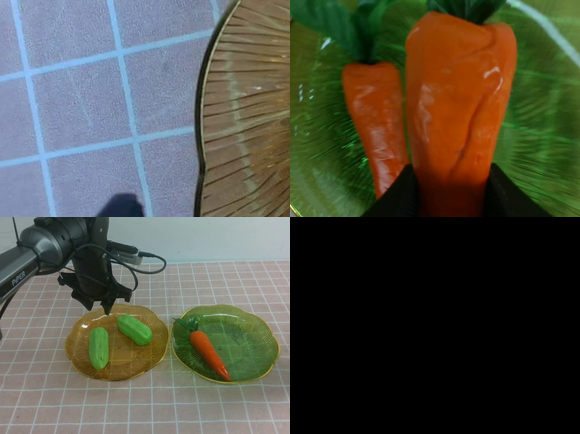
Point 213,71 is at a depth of 24cm.
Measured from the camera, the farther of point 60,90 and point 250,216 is point 60,90.
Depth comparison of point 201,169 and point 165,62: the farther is point 165,62.
